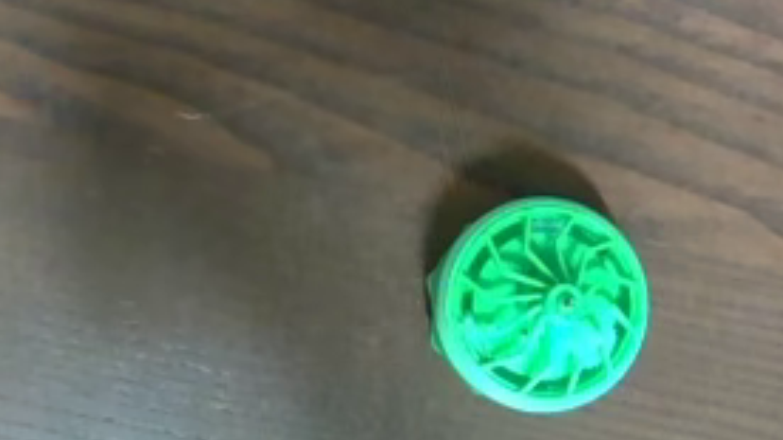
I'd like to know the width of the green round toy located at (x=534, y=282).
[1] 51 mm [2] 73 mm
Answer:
1
